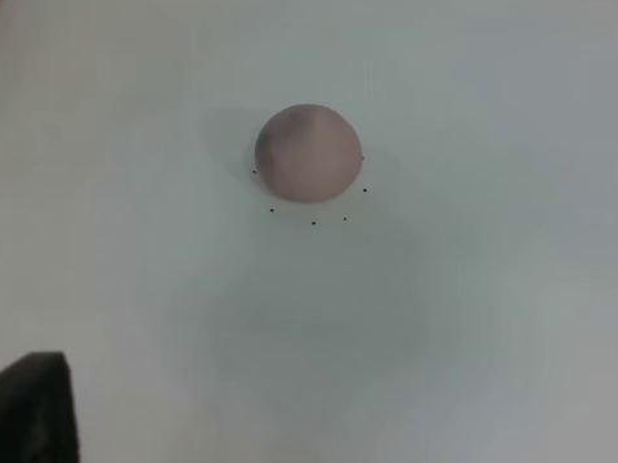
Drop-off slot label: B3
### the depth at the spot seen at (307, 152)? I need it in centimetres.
48.6 centimeters

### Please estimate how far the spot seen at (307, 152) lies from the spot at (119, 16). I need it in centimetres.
25.2 centimeters

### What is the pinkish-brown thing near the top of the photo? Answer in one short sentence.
It is a smooth, rounded object, but I can't tell exactly what it is.

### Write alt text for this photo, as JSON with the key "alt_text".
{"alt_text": "A rounded pinkish-brown object on a pale surface, with a few small black dots near it."}

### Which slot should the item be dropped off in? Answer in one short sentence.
The item should go in slot B3.

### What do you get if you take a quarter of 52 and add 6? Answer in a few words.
You get 19.

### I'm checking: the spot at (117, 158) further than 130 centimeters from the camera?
no

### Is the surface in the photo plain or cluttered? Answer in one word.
Plain

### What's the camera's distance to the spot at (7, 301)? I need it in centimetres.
46.1 centimeters

